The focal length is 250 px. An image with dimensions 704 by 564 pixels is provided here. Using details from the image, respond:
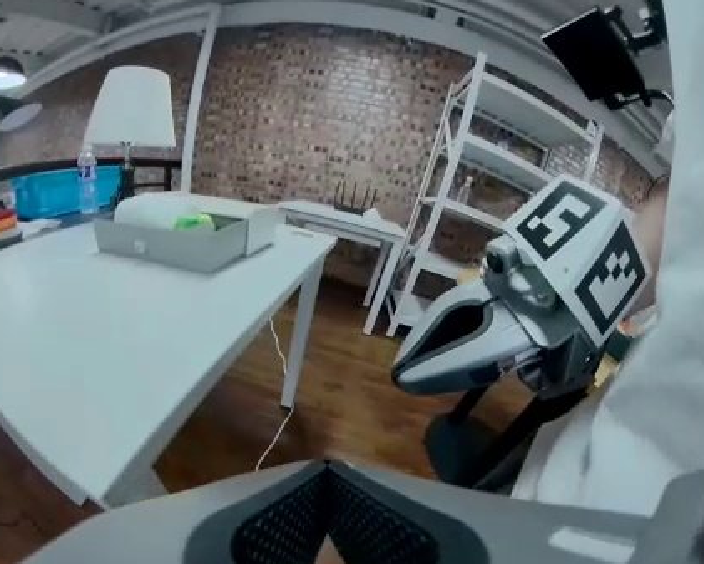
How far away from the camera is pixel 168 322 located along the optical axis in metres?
0.202

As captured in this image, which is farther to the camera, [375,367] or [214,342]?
[375,367]

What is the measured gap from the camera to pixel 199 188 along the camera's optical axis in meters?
2.285

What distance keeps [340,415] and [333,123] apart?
7.354ft

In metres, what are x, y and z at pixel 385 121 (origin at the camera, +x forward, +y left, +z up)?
(2.049, -0.298, 1.364)

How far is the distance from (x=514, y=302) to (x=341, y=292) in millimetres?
2242

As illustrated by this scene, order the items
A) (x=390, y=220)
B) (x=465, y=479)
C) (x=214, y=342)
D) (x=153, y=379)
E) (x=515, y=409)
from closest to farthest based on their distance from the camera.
(x=153, y=379), (x=214, y=342), (x=465, y=479), (x=515, y=409), (x=390, y=220)

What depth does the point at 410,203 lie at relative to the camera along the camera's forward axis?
222.3cm

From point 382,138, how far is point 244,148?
1.223 meters

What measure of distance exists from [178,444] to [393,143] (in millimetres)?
2475

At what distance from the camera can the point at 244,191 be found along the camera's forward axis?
228.4cm

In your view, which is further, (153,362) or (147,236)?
(147,236)

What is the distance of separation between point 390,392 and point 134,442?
4.450 ft

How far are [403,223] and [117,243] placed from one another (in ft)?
7.154

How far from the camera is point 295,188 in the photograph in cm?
225.5

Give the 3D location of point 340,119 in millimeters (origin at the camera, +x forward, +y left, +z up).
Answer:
(2070, 74, 1402)

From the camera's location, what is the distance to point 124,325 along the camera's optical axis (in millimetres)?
177

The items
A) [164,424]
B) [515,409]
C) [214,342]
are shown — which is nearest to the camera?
[164,424]

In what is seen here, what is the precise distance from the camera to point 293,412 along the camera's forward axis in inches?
39.26

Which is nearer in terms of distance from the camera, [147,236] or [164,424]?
[164,424]

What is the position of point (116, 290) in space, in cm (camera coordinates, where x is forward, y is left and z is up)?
(22.5, 27.3, 0.4)

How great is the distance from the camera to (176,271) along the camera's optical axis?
0.305 meters

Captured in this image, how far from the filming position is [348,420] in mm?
1036
